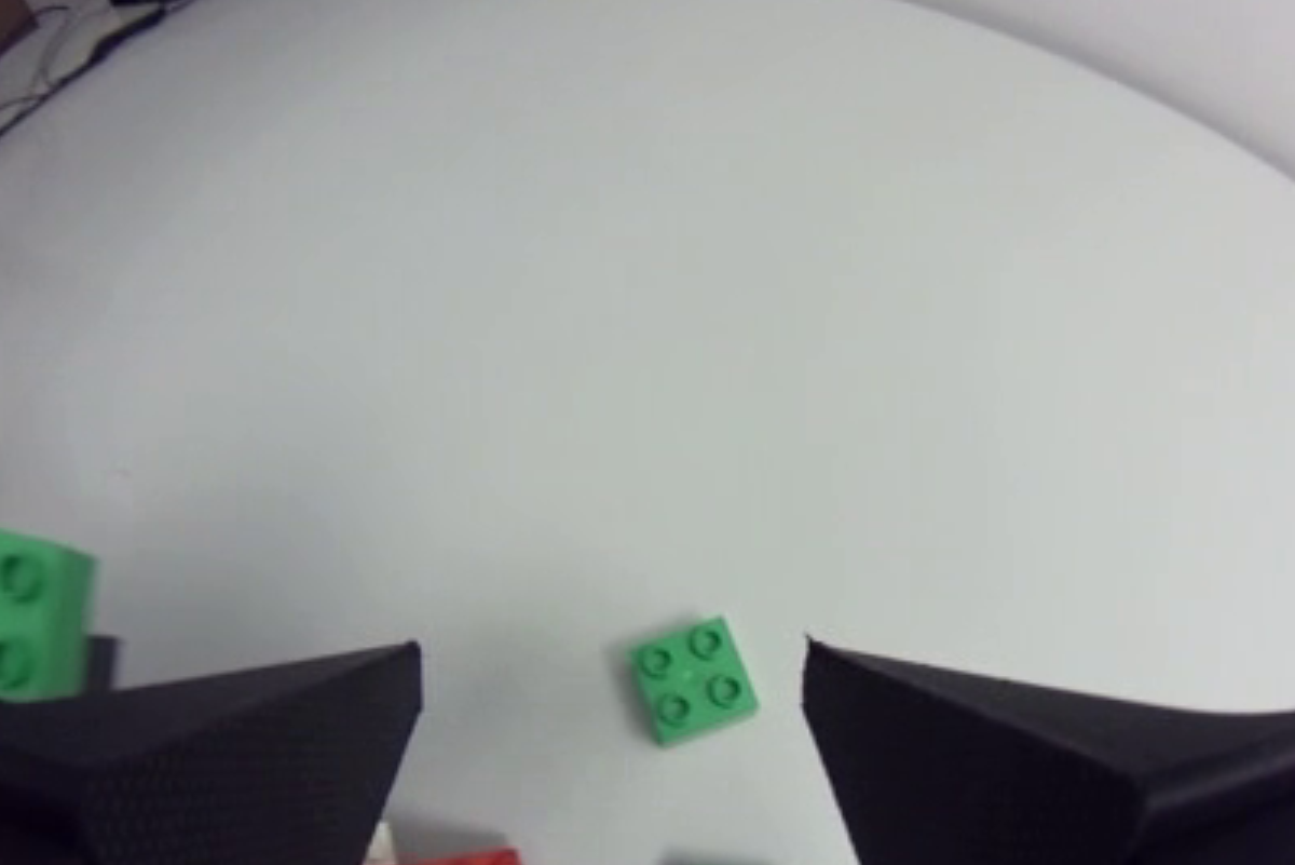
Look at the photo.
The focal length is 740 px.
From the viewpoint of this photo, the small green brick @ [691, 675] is 8.5 inches away.
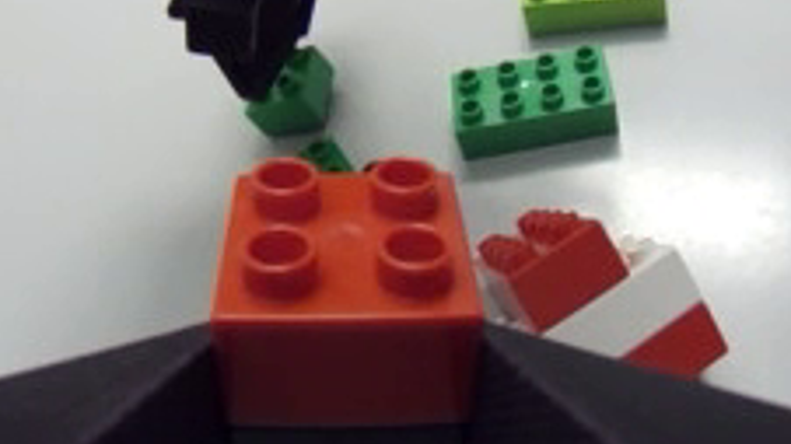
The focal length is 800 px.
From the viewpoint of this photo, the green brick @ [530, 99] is 11.8 inches away.
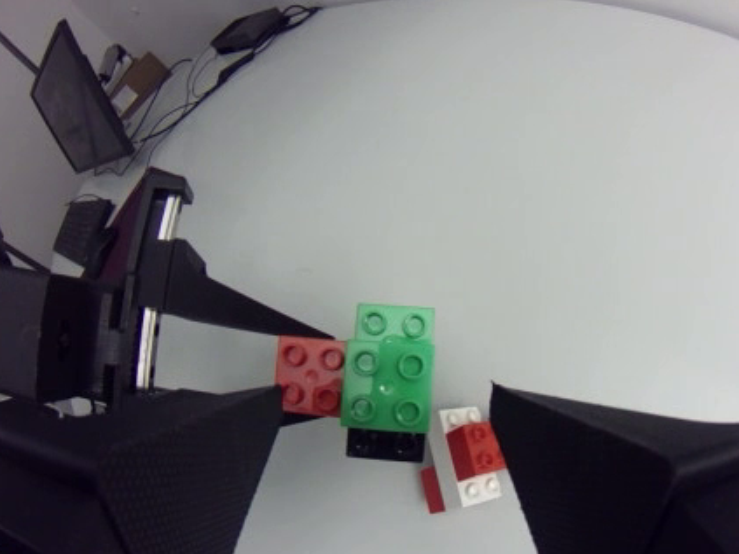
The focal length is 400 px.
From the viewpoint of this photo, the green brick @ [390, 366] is 5.3 inches away.
